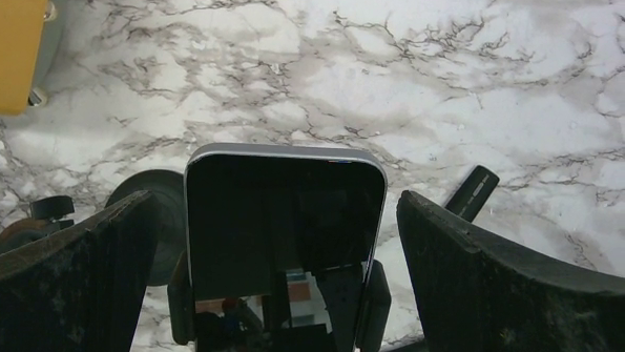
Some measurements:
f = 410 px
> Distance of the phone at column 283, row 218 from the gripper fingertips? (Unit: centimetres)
about 0.7 centimetres
